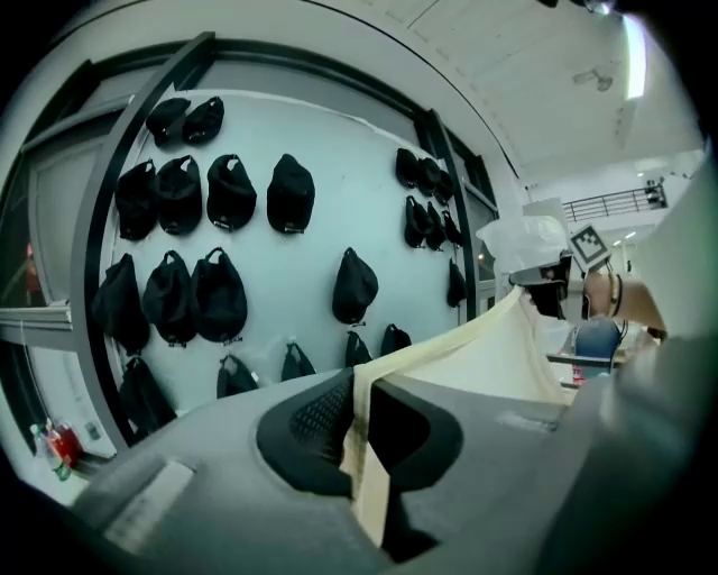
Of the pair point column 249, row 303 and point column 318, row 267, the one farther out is point column 318, row 267.
